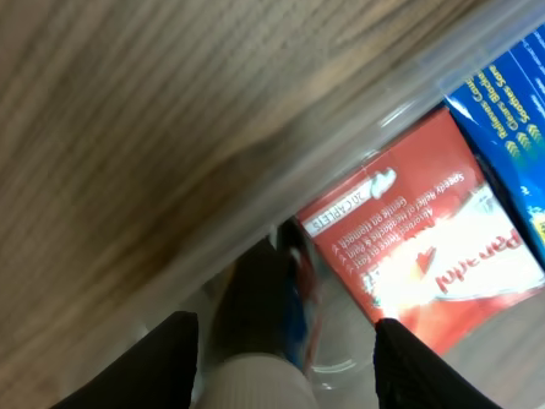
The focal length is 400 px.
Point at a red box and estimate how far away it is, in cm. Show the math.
Position in the image: (414, 234)
Opposite edges: (349, 290), (494, 196)
Apparent size = √((494 - 349)² + (290 - 196)²) = 173 px
Actual size ≈ 6.8 cm
Distance from the camera = focal length · actual size / apparent size = 400 · 6.8 / 173 = 15.7 cm
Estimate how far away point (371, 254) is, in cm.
15.5
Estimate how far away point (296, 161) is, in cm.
18.2
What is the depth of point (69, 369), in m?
0.198
